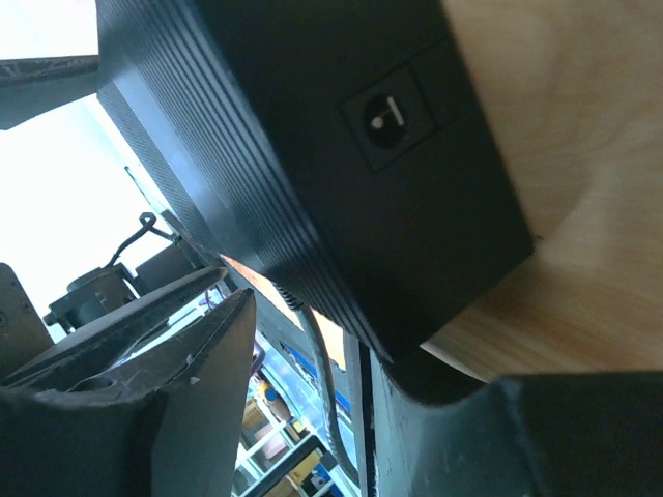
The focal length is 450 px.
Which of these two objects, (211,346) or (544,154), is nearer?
(544,154)

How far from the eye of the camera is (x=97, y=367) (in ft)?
0.470

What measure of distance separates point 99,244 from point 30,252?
0.314 feet

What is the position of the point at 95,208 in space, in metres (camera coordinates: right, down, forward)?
(-0.367, -0.062, 0.678)

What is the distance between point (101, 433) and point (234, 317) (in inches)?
2.57

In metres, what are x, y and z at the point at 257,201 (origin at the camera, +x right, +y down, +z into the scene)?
(-0.012, -0.007, 0.070)

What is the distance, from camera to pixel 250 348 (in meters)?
0.131

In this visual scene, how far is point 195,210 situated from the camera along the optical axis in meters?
0.129

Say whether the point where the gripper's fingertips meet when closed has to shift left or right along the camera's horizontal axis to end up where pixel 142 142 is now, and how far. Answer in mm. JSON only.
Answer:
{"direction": "left", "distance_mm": 46}

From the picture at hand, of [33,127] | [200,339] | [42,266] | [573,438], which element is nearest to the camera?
[573,438]

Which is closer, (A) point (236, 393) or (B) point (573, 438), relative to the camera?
(B) point (573, 438)

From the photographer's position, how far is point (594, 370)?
7.3 cm

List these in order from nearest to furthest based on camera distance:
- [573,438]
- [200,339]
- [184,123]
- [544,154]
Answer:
[573,438], [544,154], [184,123], [200,339]

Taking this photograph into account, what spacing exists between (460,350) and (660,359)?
51mm

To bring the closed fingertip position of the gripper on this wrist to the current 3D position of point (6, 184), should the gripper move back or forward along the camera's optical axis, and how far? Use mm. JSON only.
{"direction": "forward", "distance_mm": 451}

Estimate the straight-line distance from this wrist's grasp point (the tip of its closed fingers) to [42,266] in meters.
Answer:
0.674

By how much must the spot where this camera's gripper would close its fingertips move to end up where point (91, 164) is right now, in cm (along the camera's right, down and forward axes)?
(-35.0, -14.4, 50.3)

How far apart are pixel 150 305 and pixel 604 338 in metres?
0.138

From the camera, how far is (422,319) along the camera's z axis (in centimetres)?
6.3

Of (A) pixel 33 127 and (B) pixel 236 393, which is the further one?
(A) pixel 33 127

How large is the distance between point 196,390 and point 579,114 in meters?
0.070

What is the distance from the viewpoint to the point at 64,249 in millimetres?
674

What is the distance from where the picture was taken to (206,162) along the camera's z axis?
81mm

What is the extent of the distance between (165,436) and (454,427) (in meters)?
0.041

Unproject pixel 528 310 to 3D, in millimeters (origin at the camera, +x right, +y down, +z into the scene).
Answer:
(33, 10, 76)

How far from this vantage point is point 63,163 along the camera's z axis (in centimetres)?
63.0

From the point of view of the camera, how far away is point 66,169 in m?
0.636
